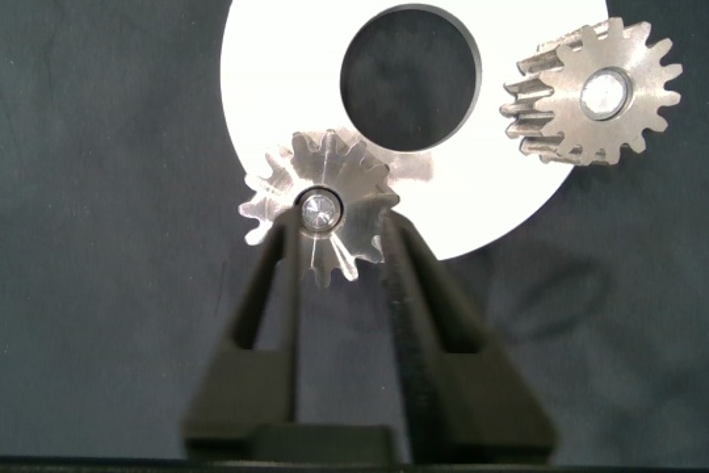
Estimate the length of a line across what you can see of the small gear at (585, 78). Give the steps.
True span ≈ 4.2 cm
Edges: (566, 35), (619, 157)
Span in the image = √((619 − 566)² + (157 − 35)²) = 133 px
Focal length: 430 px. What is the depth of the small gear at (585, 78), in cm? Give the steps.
Distance = focal length × true span ÷ span in the image = 430 × 4.2 ÷ 133 = 13.6 cm
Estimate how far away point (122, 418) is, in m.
0.198
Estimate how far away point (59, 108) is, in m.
0.166
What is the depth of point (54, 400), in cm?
19.7
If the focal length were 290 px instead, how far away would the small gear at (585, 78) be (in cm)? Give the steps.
Distance = focal length × true span ÷ span in the image = 290 × 4.2 ÷ 133 = 9.2 cm
